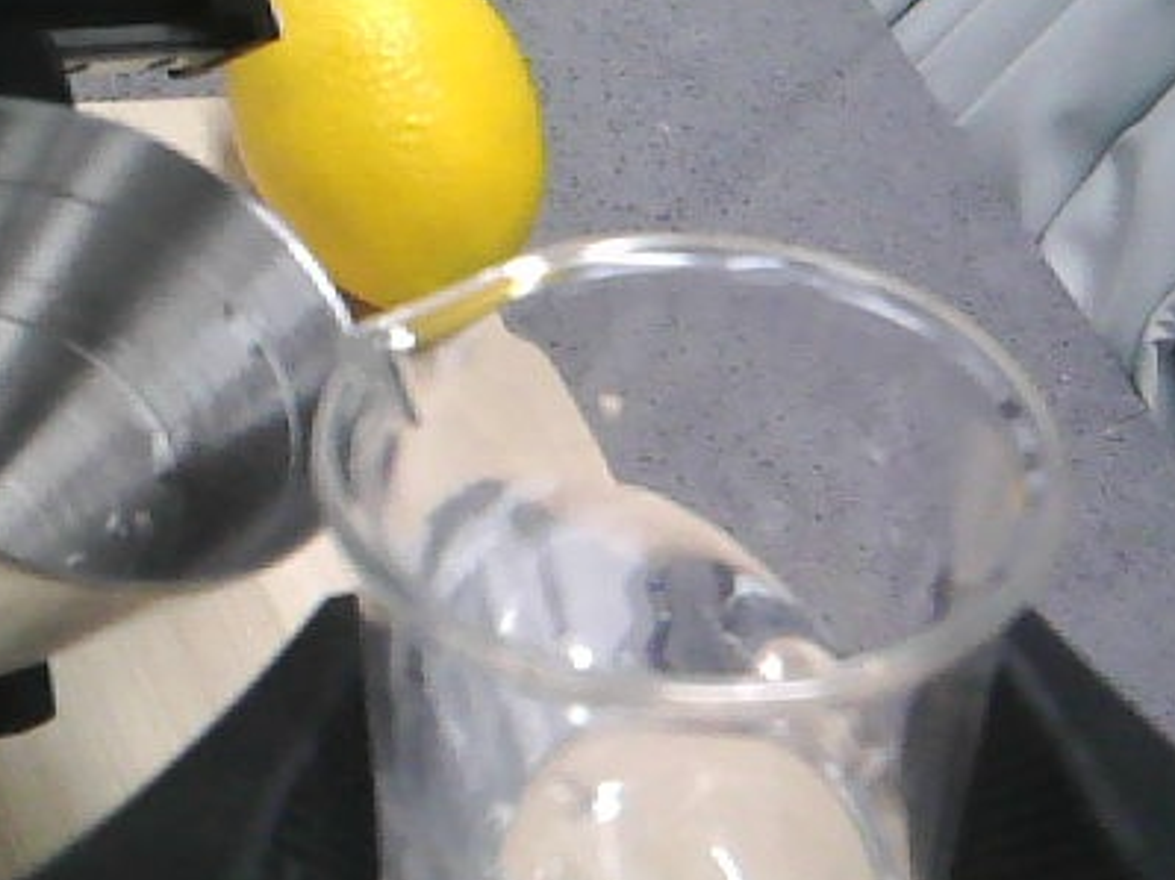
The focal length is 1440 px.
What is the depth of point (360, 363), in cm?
11.1
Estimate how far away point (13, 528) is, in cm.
14.1
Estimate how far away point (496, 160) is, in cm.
29.4
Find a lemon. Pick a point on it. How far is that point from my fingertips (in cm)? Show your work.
Where the fingertips would meet: pixel (691, 697), depth ≈ 11.7 cm
Lemon: pixel (387, 119), depth ≈ 28.4 cm
Forward = object depth - fingertip depth = 28.4 - 11.7 = 16.7 cm
Right of the fingertips ≈ -5.9 cm
Down from the fingertips ≈ -6.9 cm
Distance = √(forward² + right² + down²) = √(16.7² + (-5.9)² + (-6.9)²) = 19.0 cm
